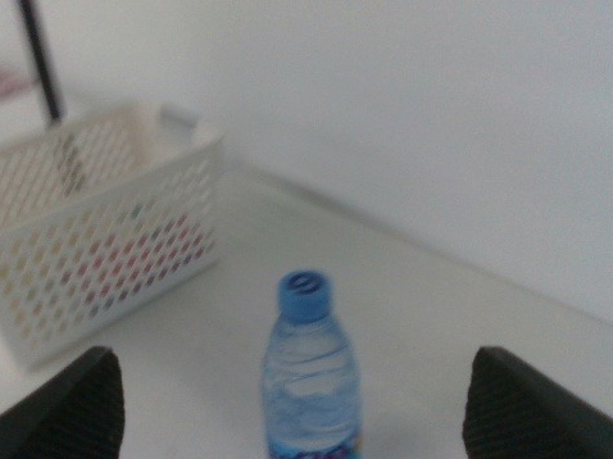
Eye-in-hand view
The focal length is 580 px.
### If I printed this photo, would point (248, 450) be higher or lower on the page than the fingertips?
lower

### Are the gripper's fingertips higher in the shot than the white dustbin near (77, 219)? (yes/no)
no

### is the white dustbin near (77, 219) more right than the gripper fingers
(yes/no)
no

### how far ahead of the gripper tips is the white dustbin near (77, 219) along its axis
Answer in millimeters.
about 362 mm

